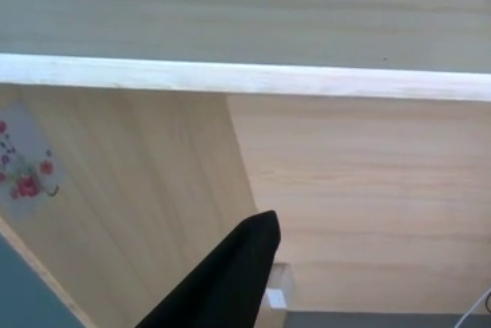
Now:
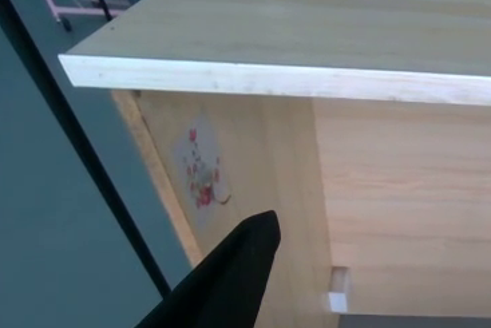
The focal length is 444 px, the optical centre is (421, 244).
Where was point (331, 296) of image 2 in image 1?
[268, 293]
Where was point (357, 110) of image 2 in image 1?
[271, 107]
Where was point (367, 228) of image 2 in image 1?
[299, 224]
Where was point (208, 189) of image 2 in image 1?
[28, 180]
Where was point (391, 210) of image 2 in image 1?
[320, 206]
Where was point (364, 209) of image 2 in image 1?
[293, 205]
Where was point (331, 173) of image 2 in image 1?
[254, 169]
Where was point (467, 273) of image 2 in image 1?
[406, 269]
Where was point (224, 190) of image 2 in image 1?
[58, 179]
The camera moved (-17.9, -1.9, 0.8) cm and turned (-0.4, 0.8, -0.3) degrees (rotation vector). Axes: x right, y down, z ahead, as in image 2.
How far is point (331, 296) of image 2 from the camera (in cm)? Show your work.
In image 1: (268, 293)
Lens distortion: small
Without the rotation = (268, 293) rotated by (0.4, -0.8, 0.3) degrees = (261, 289)
Parallax in x = 261 - 331 = -70 px
Pixels from centre = 261 - 421 = -160 px
Depth = (focal length * move right - pixels from centre * move ahead) / parallax = (444 * (-17.9) - (-160) * 0.8) / (-70) = (-7947.6 - (-128)) / (-70) = -7819.6 / (-70) = 111.7 cm
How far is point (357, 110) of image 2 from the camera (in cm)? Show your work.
In image 1: (271, 107)
Lens distortion: small
Without the rotation = (271, 107) rotated by (0.4, -0.8, 0.3) degrees = (264, 102)
Parallax in x = 264 - 357 = -93 px
Pixels from centre = 264 - 421 = -157 px
Depth = (focal length * move right - pixels from centre * move ahead) / parallax = (444 * (-17.9) - (-157) * 0.8) / (-93) = (-7947.6 - (-125.6)) / (-93) = -7822 / (-93) = 84.1 cm
